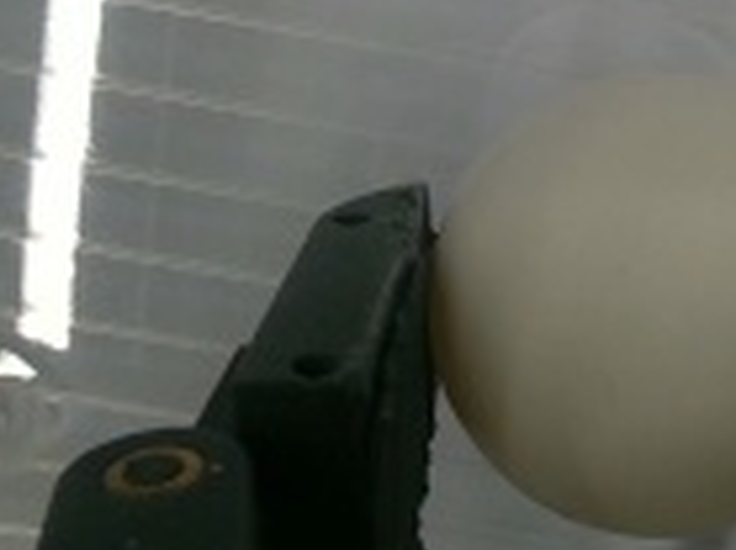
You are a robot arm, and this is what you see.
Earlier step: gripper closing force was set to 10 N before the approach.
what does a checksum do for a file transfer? It lets you check whether the data got corrupted or changed along the way.
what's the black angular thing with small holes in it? It looks like one of the gripper's own fingers.
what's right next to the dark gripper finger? A smooth, rounded off-white object is right next to the finger.
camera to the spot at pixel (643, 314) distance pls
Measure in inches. ~3.0 inches
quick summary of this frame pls A black gripper finger is up against a pale round object, with a grey surface marked by thin parallel lines and a bright white strip behind them.
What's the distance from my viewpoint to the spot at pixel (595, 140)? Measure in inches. ~3.4 inches
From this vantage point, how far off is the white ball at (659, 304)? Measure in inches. ~3.0 inches
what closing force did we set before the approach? The closing force was set to 10 N.
